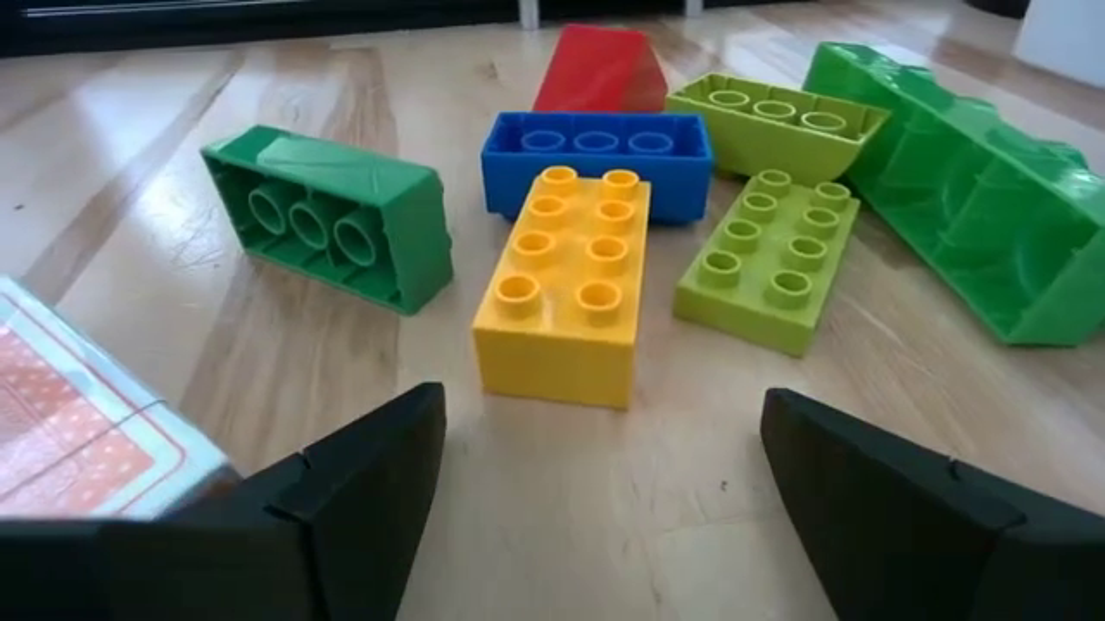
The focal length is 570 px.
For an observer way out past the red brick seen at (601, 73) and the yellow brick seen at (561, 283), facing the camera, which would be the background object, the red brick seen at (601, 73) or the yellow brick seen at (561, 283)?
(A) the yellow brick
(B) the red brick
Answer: (A)
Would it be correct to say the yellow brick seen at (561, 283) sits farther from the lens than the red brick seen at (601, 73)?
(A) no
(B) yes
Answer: (A)
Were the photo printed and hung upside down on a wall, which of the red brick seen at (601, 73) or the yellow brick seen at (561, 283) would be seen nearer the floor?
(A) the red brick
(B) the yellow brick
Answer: (A)
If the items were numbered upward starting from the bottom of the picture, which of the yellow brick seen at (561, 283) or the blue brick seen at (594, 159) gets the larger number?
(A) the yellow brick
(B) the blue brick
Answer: (B)
